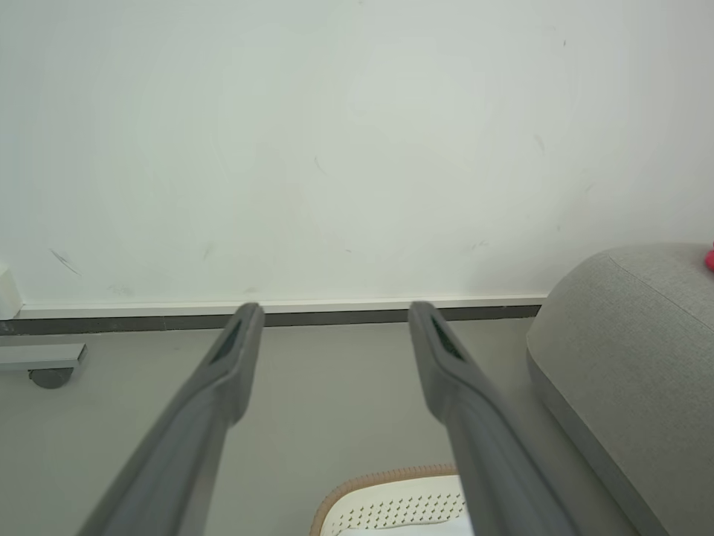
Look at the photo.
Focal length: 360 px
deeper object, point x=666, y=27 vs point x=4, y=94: point x=666, y=27
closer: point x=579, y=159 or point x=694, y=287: point x=694, y=287
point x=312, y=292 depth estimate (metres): 0.804
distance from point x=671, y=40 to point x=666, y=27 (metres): 0.029
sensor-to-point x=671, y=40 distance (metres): 0.682
